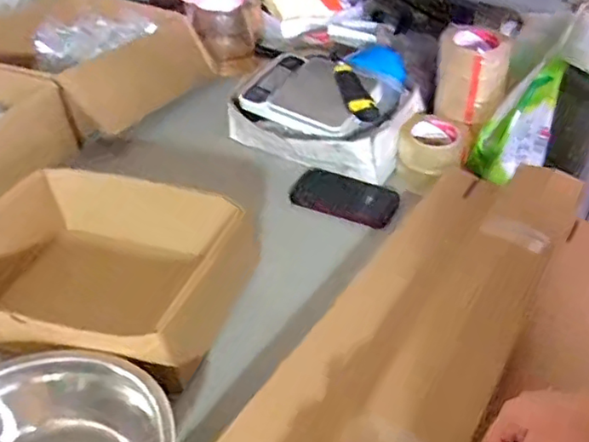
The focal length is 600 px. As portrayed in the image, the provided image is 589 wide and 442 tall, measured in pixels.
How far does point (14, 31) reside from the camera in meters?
1.322

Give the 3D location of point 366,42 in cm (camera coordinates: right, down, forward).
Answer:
(15.6, -37.3, 123.3)

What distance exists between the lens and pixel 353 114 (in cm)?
93.7

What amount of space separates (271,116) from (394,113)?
0.202m

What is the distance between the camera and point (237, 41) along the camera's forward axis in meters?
1.326

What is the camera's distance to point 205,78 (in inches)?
52.50

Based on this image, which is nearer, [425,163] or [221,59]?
[425,163]

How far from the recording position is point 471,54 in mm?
891

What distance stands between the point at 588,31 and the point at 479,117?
212mm

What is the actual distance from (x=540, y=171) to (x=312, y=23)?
0.766 m

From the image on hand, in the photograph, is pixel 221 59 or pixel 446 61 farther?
pixel 221 59

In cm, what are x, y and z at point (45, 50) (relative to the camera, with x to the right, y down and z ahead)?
(-47.0, -33.7, 129.6)

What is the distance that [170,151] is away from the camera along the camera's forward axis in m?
1.136

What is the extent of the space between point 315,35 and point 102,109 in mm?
487

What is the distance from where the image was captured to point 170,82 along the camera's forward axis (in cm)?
135.4

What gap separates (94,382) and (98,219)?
12.30 inches

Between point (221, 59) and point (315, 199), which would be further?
point (221, 59)

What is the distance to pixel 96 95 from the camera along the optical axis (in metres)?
1.372

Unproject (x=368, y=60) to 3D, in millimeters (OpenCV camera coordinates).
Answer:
(131, -277, 1017)

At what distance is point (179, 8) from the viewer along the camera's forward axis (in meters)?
1.274

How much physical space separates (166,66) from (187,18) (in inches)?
4.80
